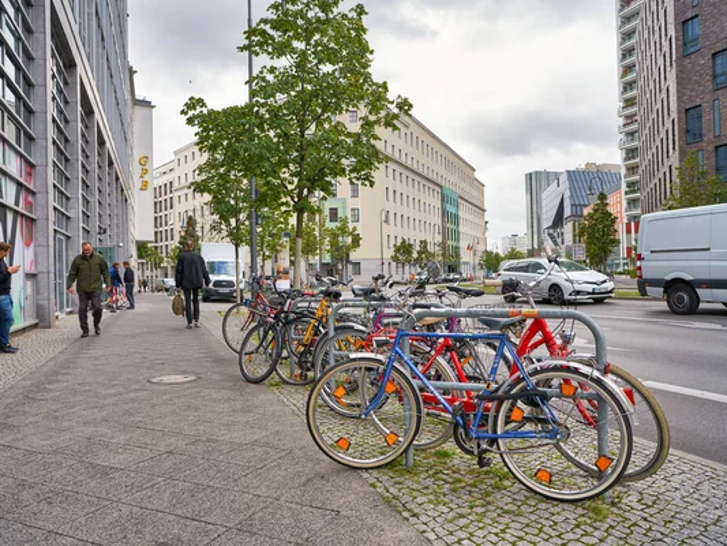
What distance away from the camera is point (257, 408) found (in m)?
5.57

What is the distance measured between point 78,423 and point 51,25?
46.7 feet

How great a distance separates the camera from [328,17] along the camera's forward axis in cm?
1279

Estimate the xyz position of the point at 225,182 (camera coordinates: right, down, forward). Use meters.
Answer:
(-3.41, -2.24, 15.45)

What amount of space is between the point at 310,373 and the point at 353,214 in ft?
231

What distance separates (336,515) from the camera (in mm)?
3101

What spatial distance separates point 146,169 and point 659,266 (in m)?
61.0

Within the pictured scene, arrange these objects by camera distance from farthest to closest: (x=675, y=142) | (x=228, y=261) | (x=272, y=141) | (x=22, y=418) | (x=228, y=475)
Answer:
(x=675, y=142)
(x=228, y=261)
(x=272, y=141)
(x=22, y=418)
(x=228, y=475)

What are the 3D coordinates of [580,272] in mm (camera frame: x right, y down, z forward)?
(6907, -22, 19945)

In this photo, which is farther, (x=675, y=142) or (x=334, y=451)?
(x=675, y=142)

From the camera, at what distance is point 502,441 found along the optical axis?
136 inches

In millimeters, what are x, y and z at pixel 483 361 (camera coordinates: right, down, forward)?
(748, 549, 3903)

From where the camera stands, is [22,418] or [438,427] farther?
[22,418]

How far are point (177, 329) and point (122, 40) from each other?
33.6m

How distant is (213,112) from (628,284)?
3126 centimetres

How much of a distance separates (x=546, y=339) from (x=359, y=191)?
73.2 m

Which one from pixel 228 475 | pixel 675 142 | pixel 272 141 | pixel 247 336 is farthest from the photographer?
pixel 675 142

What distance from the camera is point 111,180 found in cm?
3208

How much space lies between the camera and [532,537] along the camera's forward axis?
284cm

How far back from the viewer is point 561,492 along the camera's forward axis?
3.28 metres

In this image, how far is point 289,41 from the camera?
42.1 ft

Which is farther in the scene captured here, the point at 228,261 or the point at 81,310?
the point at 228,261

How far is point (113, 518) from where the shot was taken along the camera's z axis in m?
3.12
